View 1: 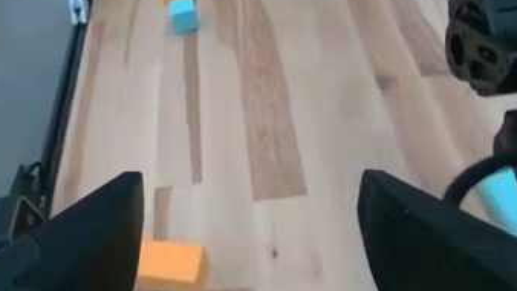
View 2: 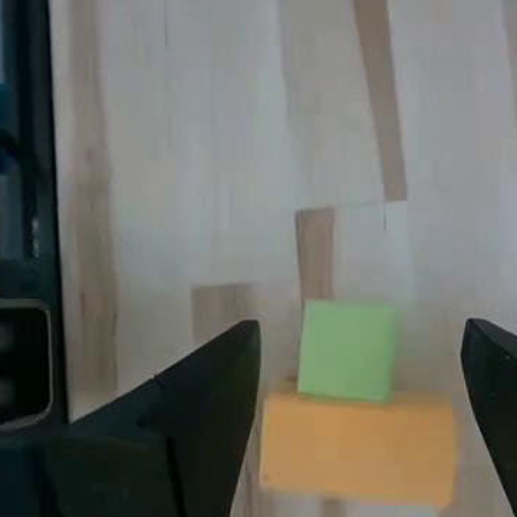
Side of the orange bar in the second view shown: right.
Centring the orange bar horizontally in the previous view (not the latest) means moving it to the right.
